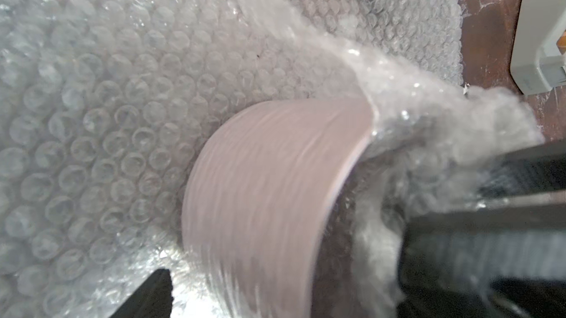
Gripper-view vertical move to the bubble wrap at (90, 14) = Up
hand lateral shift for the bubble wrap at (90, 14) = Left by 7.5cm
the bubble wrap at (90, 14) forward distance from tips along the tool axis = 6.0cm
